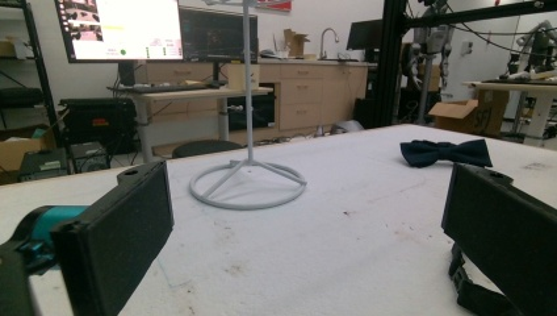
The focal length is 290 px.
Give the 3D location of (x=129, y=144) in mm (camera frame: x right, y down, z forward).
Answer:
(-1359, -124, 2583)

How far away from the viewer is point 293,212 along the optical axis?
0.28 metres

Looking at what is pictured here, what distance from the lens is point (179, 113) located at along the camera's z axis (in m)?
2.44

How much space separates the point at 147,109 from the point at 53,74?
1.42 meters

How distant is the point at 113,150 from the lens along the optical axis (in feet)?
8.20

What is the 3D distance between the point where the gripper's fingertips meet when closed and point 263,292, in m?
0.10

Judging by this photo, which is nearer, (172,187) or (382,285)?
(382,285)

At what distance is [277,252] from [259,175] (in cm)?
16.4

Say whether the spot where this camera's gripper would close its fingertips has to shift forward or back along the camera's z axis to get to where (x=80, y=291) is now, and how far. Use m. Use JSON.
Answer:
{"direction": "back", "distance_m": 0.056}

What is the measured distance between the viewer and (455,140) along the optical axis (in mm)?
570

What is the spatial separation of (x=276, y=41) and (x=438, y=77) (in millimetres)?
2045

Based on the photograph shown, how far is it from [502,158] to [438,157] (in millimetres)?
136

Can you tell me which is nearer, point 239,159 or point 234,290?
point 234,290

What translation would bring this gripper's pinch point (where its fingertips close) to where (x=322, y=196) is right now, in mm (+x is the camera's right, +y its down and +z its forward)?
(39, 36, 202)

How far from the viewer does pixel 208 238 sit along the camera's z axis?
0.770ft

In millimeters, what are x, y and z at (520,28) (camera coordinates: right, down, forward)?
(3100, -1655, 3627)

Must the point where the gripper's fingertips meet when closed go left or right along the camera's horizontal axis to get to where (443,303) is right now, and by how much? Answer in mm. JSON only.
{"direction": "right", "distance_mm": 91}

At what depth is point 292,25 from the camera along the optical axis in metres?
3.14

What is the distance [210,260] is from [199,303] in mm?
41

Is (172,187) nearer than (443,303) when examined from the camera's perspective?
No

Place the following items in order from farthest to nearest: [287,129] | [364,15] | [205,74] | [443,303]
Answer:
[364,15] → [287,129] → [205,74] → [443,303]

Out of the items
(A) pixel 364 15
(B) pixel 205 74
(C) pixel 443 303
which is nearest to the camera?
(C) pixel 443 303

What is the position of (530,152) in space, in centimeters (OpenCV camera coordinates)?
(44.2, -1.0, 49.7)

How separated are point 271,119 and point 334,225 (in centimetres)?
278.7

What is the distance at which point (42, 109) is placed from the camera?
2.32 meters

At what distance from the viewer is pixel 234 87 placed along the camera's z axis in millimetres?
1670

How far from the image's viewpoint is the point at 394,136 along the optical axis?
1.948 ft
